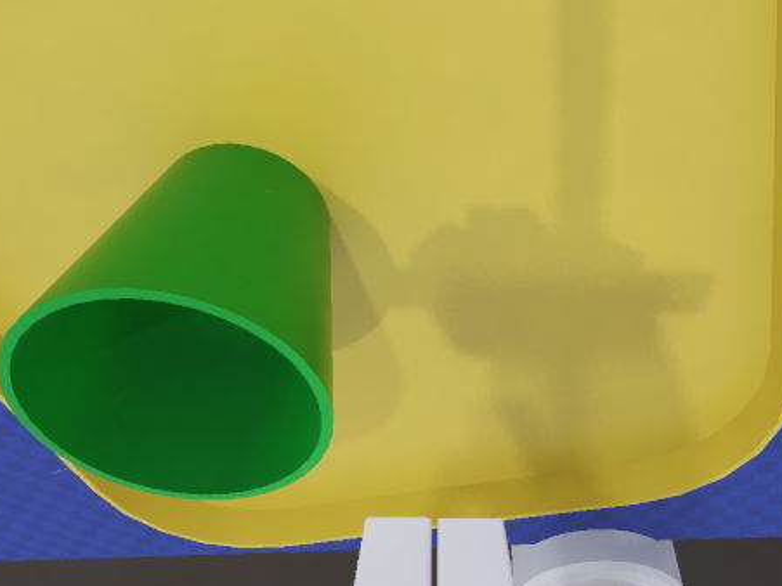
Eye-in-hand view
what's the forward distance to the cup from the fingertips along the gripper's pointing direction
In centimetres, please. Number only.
9.8
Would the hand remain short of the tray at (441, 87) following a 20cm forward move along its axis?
no
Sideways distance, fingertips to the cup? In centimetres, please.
8.2 to the left
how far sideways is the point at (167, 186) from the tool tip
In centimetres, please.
7.6 to the left
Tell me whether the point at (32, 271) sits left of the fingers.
yes
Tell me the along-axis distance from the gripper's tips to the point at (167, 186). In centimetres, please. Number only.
11.1
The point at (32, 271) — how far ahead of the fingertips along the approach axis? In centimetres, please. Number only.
14.1
